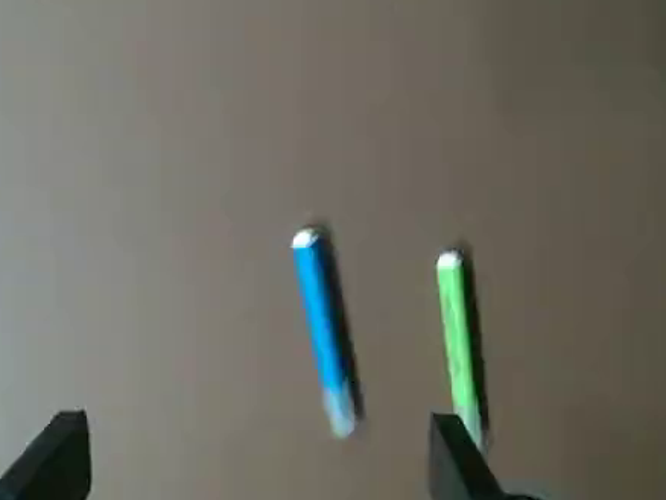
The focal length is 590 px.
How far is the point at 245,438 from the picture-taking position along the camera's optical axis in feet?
1.265

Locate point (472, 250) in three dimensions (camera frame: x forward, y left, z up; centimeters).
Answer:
(38.0, -8.8, 0.1)

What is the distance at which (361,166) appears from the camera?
14.07 inches

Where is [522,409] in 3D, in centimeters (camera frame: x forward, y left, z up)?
(41.1, -12.7, -10.7)

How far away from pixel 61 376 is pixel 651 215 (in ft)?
1.276

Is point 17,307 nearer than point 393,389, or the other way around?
point 17,307

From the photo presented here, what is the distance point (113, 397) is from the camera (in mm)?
366

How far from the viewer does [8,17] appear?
0.307m

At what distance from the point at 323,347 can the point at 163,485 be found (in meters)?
0.139

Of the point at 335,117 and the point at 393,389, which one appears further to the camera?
the point at 393,389

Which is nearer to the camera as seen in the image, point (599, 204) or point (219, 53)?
point (219, 53)

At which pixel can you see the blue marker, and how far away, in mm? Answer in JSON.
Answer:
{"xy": [323, 330], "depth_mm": 371}

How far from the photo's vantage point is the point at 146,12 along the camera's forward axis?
318mm

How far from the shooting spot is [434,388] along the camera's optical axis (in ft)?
1.305

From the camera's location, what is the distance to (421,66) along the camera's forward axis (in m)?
0.349

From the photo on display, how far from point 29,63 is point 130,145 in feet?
0.233

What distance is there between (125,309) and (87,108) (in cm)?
12.2

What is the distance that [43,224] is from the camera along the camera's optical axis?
33.5 cm
